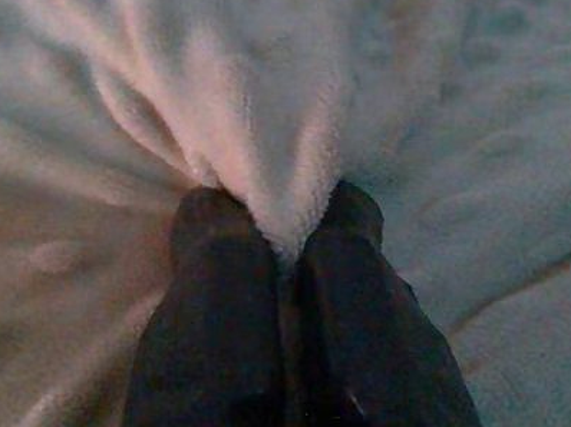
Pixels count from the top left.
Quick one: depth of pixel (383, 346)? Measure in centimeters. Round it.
6 centimeters.
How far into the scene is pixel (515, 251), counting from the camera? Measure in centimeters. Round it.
10 centimeters.
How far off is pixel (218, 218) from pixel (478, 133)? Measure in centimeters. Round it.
6 centimeters.
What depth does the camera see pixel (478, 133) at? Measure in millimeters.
113 millimeters.
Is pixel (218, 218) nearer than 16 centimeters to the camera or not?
Yes.
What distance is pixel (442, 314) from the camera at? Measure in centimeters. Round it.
9 centimeters.
